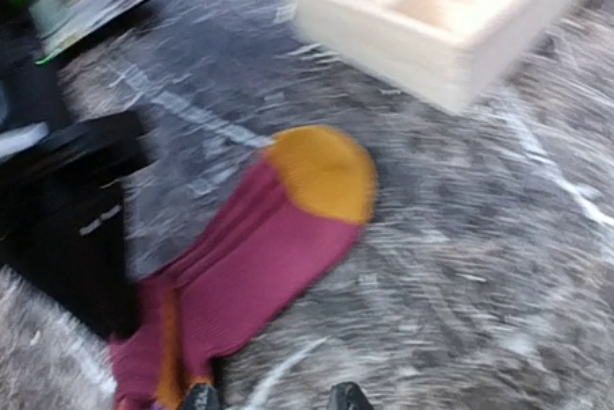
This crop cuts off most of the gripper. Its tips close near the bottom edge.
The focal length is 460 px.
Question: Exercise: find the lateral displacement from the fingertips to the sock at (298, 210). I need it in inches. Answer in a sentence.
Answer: The side-to-side move that centers the gripper on the sock at (298, 210) is 0.4 in to the right.

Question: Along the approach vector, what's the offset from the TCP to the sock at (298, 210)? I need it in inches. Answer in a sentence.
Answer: Along the gripper's pointing direction, the sock at (298, 210) lies ahead of the fingertips by 5.8 in.

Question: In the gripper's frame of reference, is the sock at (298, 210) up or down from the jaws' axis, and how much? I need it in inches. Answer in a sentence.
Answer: The up/down move of the end effector in its own frame that lines it up with the sock at (298, 210) is 1.5 in down.

